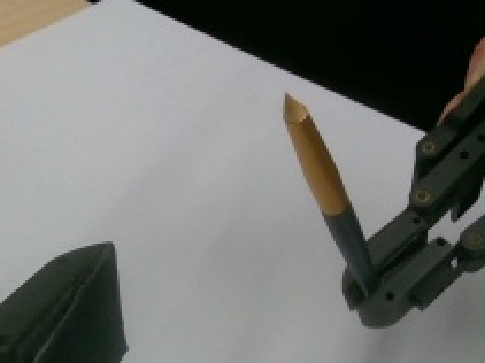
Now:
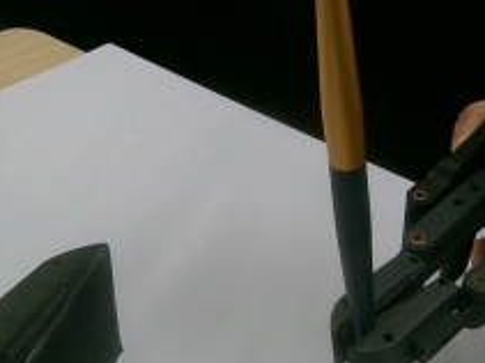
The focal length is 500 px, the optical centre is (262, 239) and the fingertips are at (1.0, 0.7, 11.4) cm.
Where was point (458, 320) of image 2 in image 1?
[456, 272]
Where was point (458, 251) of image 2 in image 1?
[466, 196]
